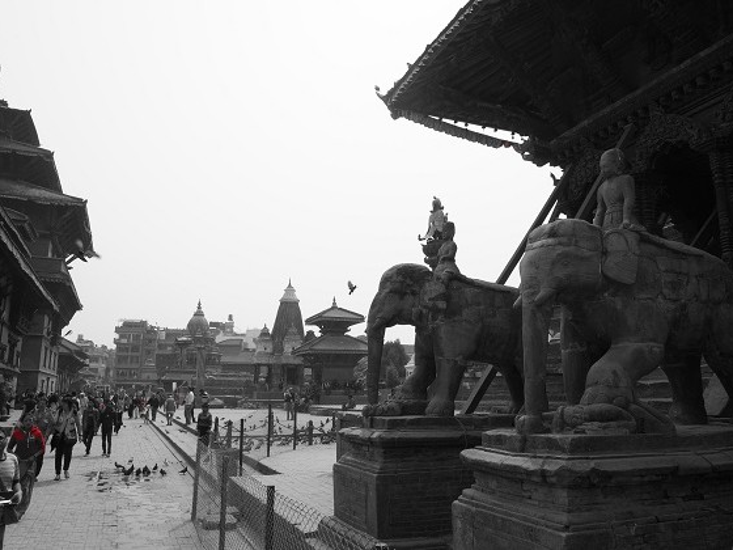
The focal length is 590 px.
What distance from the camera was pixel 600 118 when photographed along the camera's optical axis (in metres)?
10.4

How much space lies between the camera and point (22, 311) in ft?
98.6

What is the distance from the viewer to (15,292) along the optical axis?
27.9 meters

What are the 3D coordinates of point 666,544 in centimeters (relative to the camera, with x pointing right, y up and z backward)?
(187, -168, -372)

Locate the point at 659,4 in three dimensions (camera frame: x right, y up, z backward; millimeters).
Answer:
(4525, 4178, -9228)

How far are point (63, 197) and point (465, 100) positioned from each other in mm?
28139

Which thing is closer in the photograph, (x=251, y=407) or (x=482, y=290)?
(x=482, y=290)

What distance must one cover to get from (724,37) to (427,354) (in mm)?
6350

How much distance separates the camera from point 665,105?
9.39 meters

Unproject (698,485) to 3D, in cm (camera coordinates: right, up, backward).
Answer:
(226, -143, -407)

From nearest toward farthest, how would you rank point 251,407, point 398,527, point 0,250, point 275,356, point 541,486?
point 541,486 → point 398,527 → point 0,250 → point 251,407 → point 275,356

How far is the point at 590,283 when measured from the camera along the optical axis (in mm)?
4460

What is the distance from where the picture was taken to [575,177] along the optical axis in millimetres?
11026

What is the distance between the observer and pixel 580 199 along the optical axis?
11.7 m

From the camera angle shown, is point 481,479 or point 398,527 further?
point 398,527

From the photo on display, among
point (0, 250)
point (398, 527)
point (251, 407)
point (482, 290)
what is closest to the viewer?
point (398, 527)

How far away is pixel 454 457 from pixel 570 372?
66.0 inches

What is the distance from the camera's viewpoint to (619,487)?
12.3 feet

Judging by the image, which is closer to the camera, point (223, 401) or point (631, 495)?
point (631, 495)

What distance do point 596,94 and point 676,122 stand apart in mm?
3014

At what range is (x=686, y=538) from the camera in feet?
12.5

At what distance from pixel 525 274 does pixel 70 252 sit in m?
41.5

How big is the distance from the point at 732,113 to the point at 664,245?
456cm
